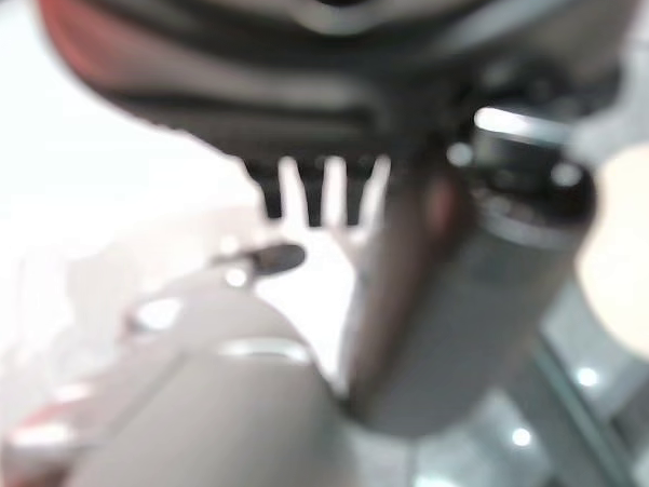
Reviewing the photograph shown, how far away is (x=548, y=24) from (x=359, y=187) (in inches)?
5.05

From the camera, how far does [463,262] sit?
54 mm

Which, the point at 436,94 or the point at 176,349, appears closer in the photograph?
the point at 436,94

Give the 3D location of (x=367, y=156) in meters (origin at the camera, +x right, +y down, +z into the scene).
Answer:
(0.009, -0.018, 0.066)

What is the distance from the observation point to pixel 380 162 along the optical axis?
6.8 centimetres

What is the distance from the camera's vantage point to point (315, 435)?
0.090 meters

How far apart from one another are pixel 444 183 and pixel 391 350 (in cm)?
3.9

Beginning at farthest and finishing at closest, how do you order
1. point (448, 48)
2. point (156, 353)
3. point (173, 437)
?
1. point (156, 353)
2. point (173, 437)
3. point (448, 48)

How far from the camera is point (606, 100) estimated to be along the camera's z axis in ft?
0.168

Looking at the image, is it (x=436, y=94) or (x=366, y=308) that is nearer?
(x=436, y=94)

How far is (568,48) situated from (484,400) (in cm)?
7.1

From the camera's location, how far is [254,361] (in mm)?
154

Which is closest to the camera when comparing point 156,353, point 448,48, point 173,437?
point 448,48

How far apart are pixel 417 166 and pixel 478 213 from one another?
0.054 ft

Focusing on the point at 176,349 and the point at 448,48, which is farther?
the point at 176,349

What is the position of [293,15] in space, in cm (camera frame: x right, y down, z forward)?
(-0.4, -2.8, 4.2)

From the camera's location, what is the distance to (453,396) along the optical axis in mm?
75

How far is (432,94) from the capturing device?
51 mm

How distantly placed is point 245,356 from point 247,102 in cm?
13.3

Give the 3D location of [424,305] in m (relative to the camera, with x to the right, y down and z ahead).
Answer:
(0.019, 0.012, 0.062)

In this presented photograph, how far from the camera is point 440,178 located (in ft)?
0.186

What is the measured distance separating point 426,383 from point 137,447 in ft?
0.202

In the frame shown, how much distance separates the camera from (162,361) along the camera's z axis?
0.538ft
